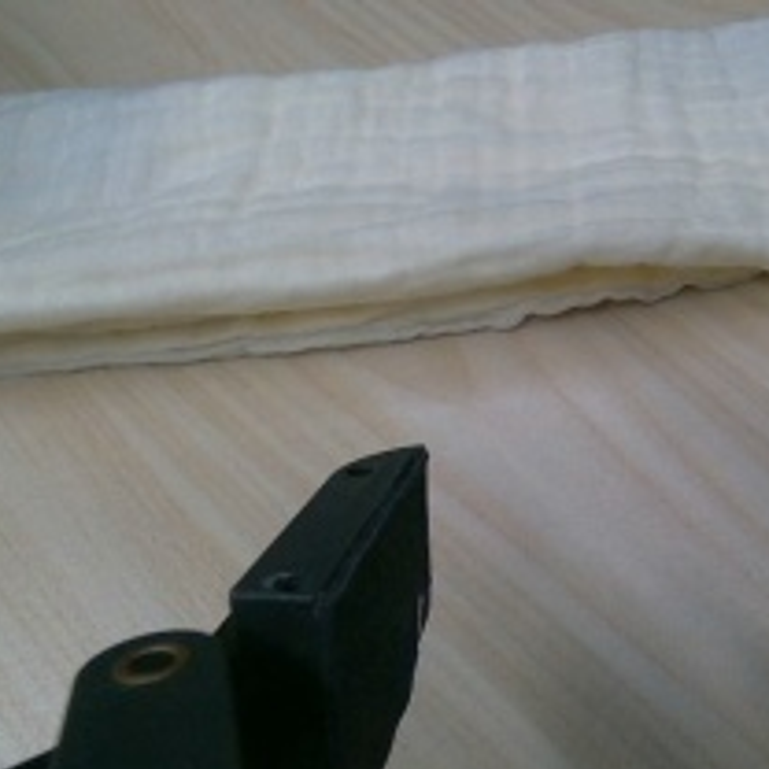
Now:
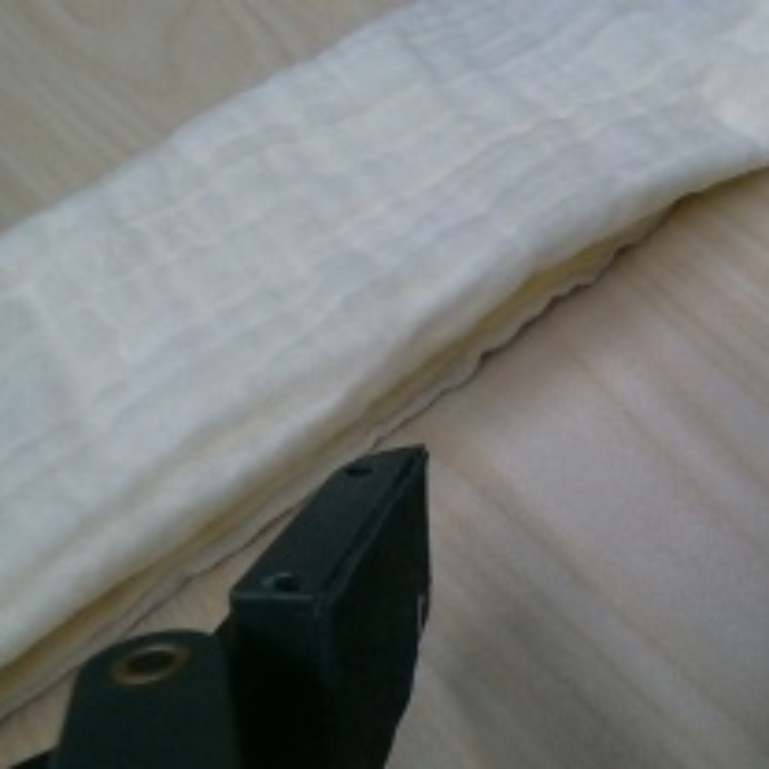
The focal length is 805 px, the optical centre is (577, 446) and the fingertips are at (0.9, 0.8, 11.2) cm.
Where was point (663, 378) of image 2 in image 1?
[647, 412]
